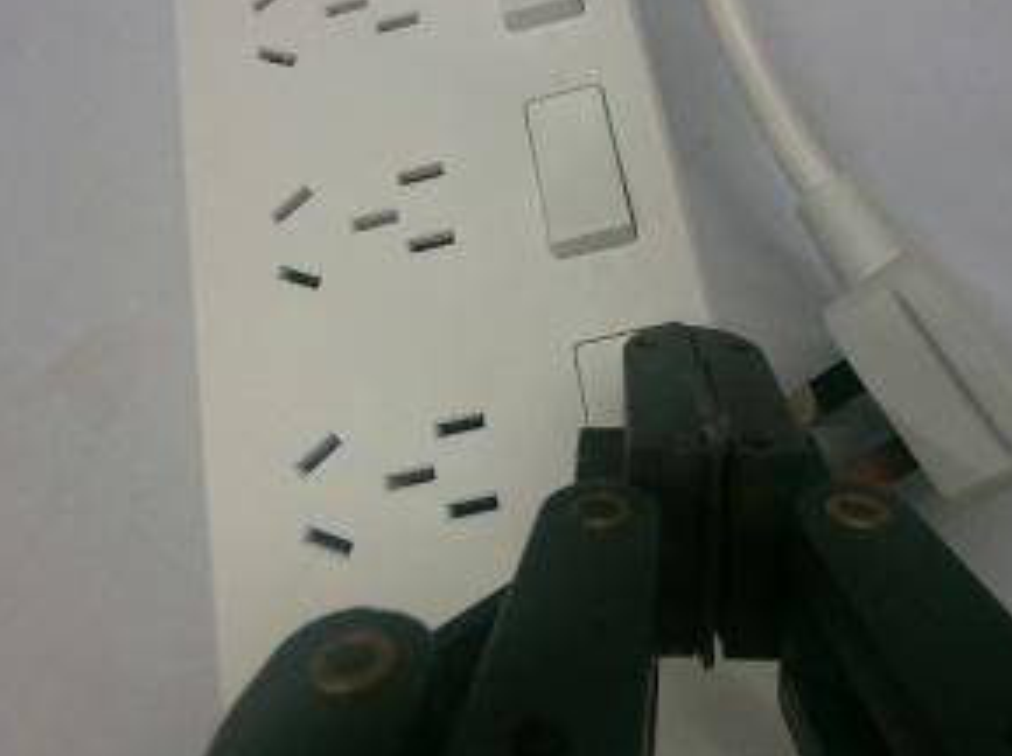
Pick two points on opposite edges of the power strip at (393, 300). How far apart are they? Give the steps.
Physical span ~ 8.5 cm
Endpoints: (199, 313), (699, 282)
Apparent span = sqrt((699 - 199)**2 + (313 - 282)**2) = 501 px
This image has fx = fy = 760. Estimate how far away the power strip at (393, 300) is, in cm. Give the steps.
Depth = focal length * physical span / apparent span = 760 * 8.5 / 501 = 12.9 cm
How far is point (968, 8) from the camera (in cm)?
15.2
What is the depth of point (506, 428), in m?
0.118
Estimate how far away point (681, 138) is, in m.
0.152
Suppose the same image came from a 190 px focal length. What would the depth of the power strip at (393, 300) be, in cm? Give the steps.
Depth = focal length * physical span / apparent span = 190 * 8.5 / 501 = 3.2 cm
